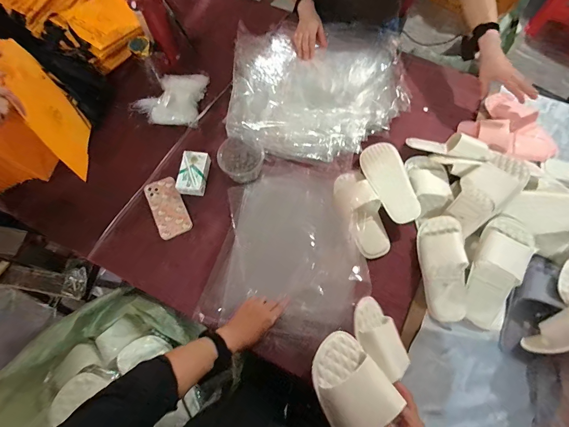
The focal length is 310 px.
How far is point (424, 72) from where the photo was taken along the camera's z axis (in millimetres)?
917

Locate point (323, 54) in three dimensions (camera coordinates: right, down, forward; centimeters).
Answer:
(11.8, -48.7, 94.9)

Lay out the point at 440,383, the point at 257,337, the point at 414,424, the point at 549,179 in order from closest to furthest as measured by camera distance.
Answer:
the point at 414,424 → the point at 257,337 → the point at 440,383 → the point at 549,179

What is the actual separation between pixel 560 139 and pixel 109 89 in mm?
1293

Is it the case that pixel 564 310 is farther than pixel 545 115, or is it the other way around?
pixel 545 115

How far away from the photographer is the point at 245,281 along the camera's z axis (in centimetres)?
72.6

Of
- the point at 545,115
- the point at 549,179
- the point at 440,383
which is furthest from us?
the point at 545,115

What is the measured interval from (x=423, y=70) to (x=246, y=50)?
0.522 meters

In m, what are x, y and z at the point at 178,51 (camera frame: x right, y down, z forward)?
(-0.315, -0.482, 0.923)

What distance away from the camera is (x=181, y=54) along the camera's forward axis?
0.941 meters

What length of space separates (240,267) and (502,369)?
585 millimetres

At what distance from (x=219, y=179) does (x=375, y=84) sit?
51.7 cm

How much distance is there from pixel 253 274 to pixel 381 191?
14.60 inches

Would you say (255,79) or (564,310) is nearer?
(564,310)

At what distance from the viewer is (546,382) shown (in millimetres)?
580

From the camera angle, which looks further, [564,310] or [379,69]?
[379,69]

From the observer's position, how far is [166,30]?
2.746 ft

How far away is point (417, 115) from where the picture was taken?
0.865 m

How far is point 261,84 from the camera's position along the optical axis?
34.20 inches

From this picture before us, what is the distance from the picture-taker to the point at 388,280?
2.400 ft

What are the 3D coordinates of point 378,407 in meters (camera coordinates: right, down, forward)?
(0.140, 0.288, 0.462)

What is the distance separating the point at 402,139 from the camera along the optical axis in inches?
32.93

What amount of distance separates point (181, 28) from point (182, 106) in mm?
230
